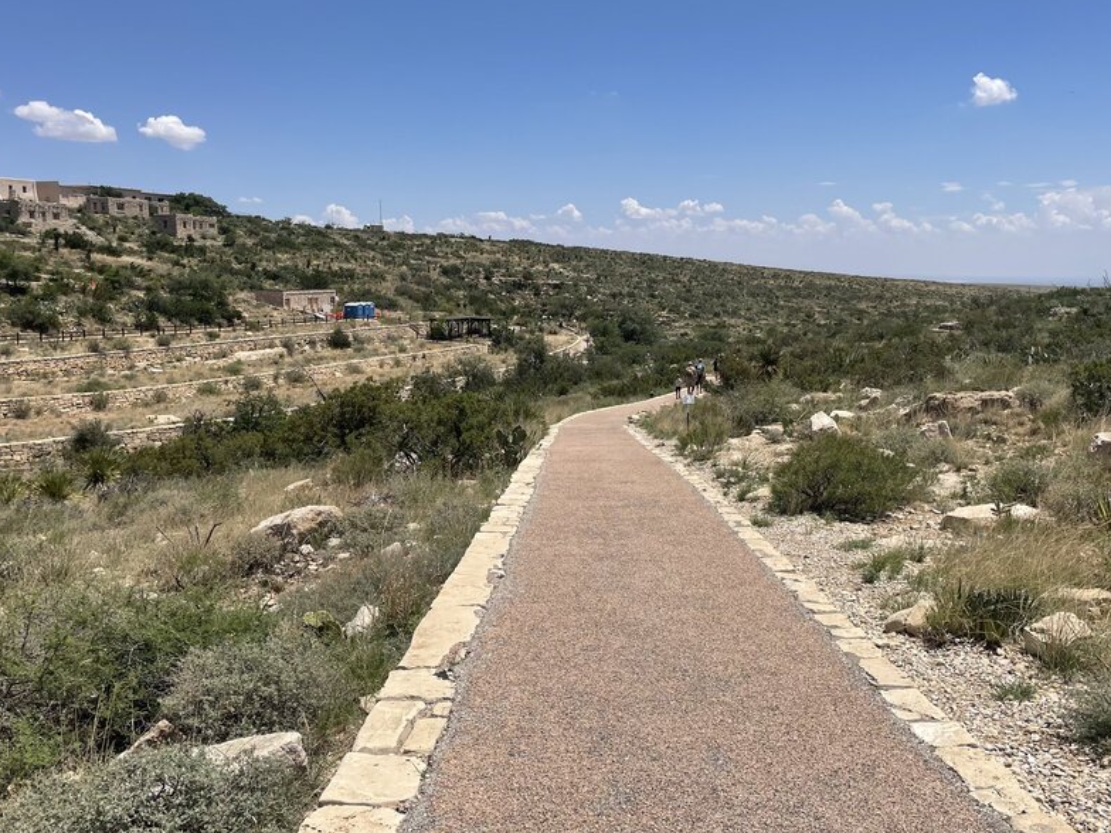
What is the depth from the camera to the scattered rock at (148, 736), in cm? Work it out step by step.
Edges: (121, 759), (168, 721)
Actual size across the line of sight: about 30.5 cm
Apparent size = sqrt((168 - 121)^2 + (759 - 721)^2) = 60 px
Focal length: about 780 px
Distance from the camera = focal length * actual size / apparent size = 780 * 30.5 / 60 = 396.5 cm
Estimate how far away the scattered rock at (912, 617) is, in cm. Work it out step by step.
Edges: (884, 631), (934, 604)
Actual size across the line of sight: about 38.2 cm
Apparent size = sqrt((934 - 884)^2 + (631 - 604)^2) = 57 px
Distance from the camera = focal length * actual size / apparent size = 780 * 38.2 / 57 = 522.7 cm
